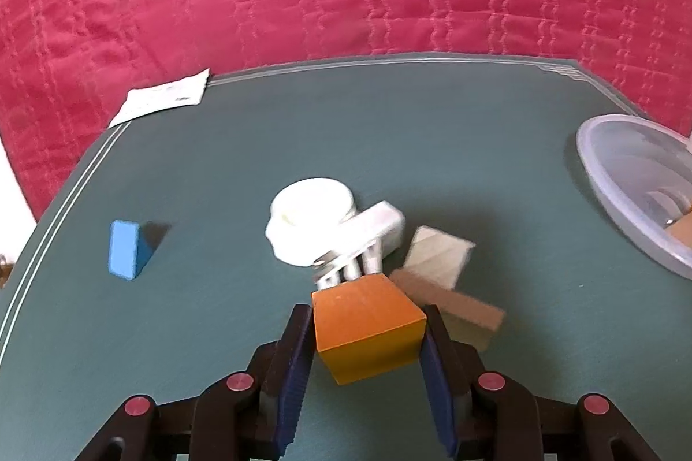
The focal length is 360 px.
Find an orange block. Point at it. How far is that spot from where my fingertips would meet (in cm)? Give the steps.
Where the fingertips would meet: pixel (367, 312), depth ≈ 13.1 cm
Orange block: pixel (368, 324), depth ≈ 10.0 cm
Ahead = object depth − fingertip depth = 10.0 − 13.1 = -3.1 cm
Right of the fingertips ≈ 0.0 cm
Down from the fingertips ≈ -0.4 cm
Distance = √(ahead² + right² + down²) = √((-3.1)² + 0.0² + (-0.4)²) = 3.1 cm
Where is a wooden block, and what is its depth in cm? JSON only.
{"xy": [480, 319], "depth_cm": 15.3}
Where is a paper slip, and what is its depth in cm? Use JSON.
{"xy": [182, 92], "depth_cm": 43.0}
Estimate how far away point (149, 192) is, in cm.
27.6
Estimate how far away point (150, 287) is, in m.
0.201
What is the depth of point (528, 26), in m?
0.490
